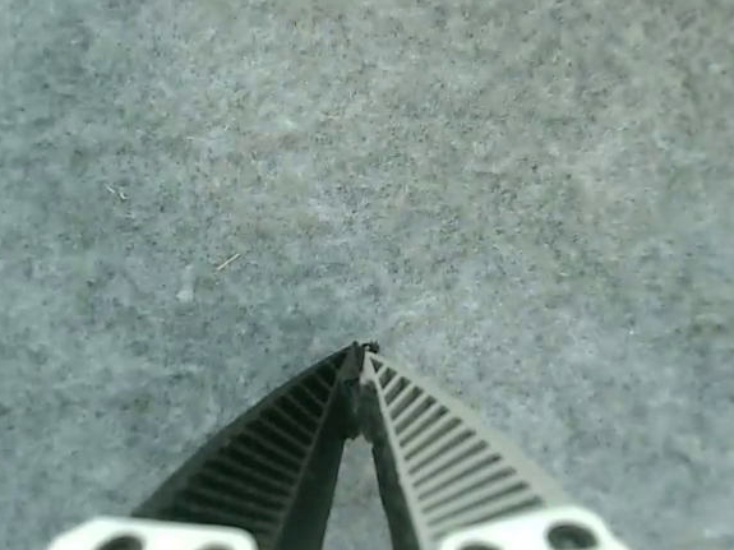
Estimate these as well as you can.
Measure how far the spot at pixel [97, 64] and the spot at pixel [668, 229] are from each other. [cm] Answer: Best guess: 14.8 centimeters.
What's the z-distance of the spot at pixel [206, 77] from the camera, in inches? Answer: The depth is 5.9 inches.
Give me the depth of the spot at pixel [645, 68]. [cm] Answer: Looks like 13.5 centimeters.
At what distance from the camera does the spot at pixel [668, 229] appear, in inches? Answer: The depth is 5.1 inches.
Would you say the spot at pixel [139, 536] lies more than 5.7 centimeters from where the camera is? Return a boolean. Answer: true
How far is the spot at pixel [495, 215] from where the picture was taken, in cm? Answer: Estimated at 13.6 centimeters.
